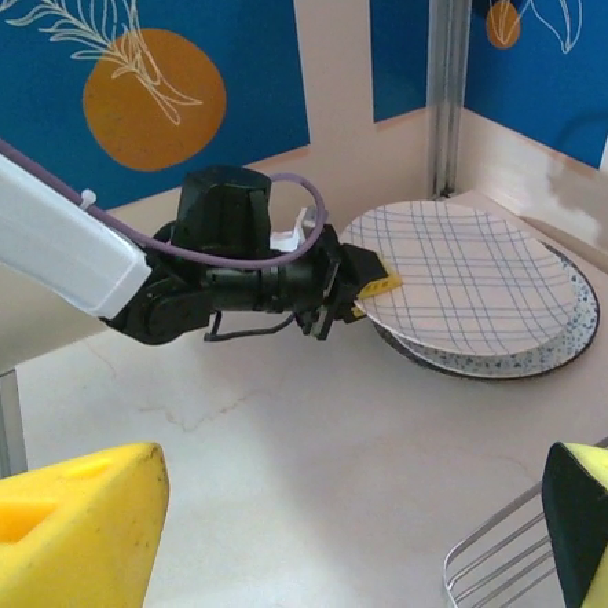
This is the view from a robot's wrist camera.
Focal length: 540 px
tool tip to the dish rack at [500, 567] (cm):
41.2
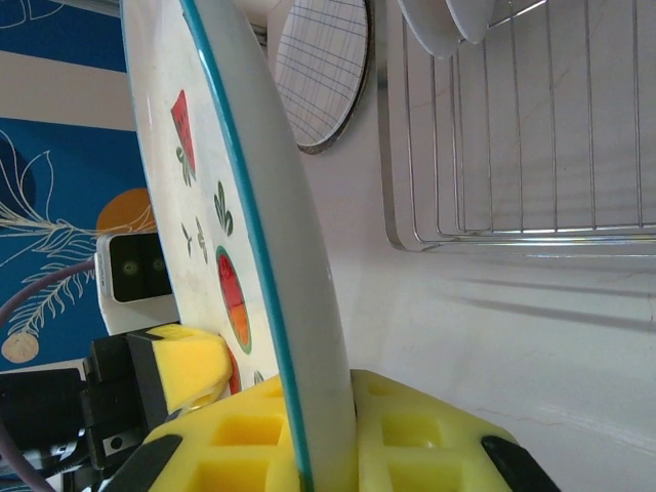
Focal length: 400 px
tool tip to the white plate at [268, 240] (cm):
5.3
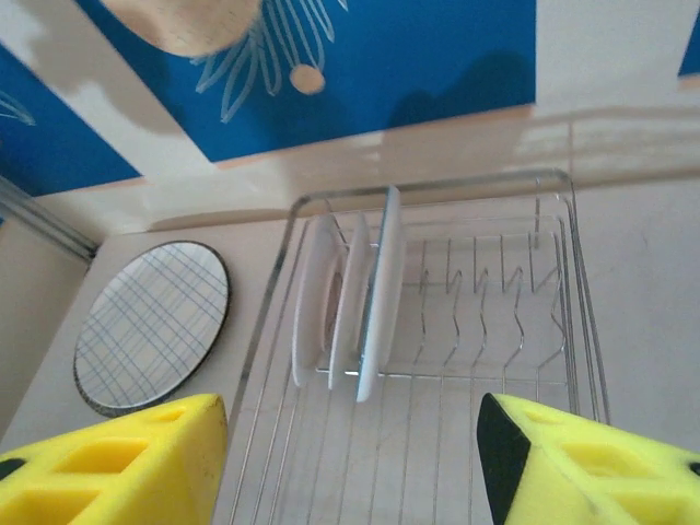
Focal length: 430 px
tool tip to the dish rack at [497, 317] (cm):
41.2
